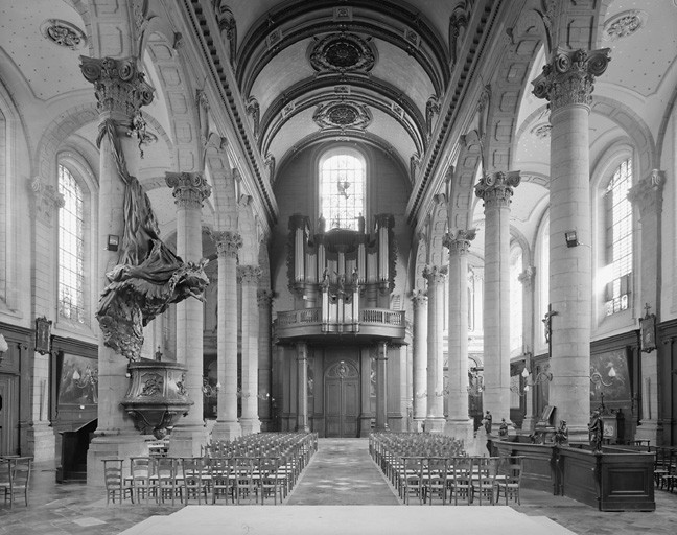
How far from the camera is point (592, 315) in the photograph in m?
28.4

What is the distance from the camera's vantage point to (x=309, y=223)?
4169 cm

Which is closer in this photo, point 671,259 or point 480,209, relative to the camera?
point 671,259

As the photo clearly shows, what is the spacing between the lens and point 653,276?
2316cm

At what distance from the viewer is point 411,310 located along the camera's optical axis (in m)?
43.3

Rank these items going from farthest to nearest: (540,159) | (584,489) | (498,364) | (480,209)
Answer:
(480,209)
(540,159)
(498,364)
(584,489)

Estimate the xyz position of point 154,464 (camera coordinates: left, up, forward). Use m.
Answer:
(3.10, -3.31, 12.86)

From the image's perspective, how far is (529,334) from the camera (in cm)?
3775

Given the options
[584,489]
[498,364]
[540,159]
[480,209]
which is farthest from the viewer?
[480,209]

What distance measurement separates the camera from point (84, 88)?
898 inches

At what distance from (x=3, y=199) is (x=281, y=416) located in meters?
21.4

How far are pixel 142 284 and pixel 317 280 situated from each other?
27.0m

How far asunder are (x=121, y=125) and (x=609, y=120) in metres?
18.1

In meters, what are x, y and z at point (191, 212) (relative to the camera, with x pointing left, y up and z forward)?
(3.95, 1.48, 20.56)

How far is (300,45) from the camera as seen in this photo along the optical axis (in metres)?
31.6

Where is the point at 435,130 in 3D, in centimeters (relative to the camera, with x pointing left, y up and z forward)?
(-358, 510, 2834)

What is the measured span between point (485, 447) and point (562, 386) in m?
7.48

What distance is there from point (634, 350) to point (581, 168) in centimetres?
1246

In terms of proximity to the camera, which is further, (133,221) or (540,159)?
(540,159)

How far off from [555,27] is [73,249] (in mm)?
19271

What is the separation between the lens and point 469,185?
85.9 feet

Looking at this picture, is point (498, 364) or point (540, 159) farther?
point (540, 159)

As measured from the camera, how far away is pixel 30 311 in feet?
74.1
